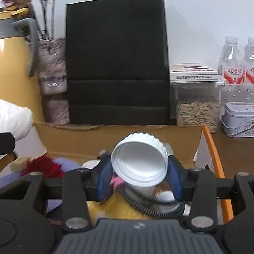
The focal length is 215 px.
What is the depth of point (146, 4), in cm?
43.2
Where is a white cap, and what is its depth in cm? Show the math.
Pixel: (138, 160)
Endpoints: (136, 187), (143, 133)
Size in the image = sqrt((143 - 136)^2 + (187 - 133)^2) = 54 px
Actual size: about 3.6 cm
Distance = focal length * actual size / size in the image = 215 * 3.6 / 54 = 14.3 cm
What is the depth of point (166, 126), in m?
0.351
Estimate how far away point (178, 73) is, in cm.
41.7
